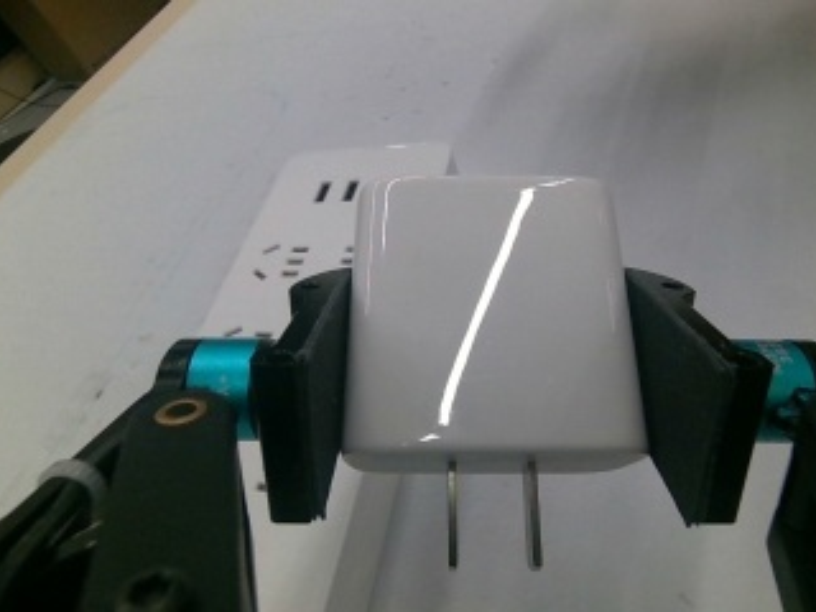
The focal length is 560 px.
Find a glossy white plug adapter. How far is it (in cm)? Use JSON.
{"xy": [493, 378], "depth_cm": 7.7}
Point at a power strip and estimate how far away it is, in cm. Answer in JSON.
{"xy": [317, 559], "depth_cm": 15.5}
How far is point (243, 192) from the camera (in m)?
0.320
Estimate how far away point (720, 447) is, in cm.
6.2
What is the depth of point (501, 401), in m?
0.076
